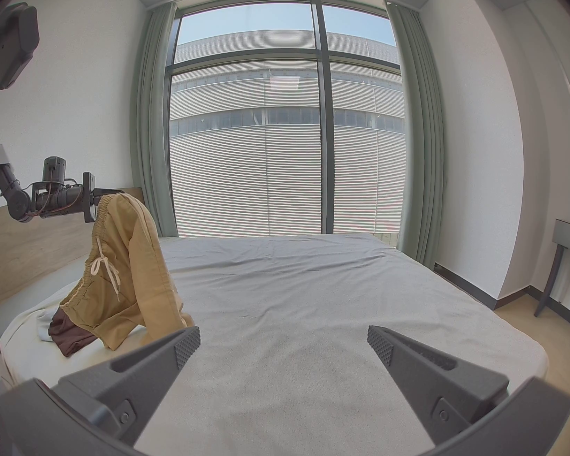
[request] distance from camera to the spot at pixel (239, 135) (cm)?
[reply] About 145.4 cm.
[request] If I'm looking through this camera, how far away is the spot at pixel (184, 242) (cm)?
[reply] About 133.2 cm.
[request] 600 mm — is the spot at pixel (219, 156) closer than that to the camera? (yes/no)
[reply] No.
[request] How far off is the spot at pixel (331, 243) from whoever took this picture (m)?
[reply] About 1.235 m.
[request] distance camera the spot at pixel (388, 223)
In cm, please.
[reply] About 156.3 cm.
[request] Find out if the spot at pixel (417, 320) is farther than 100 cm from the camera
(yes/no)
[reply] No.
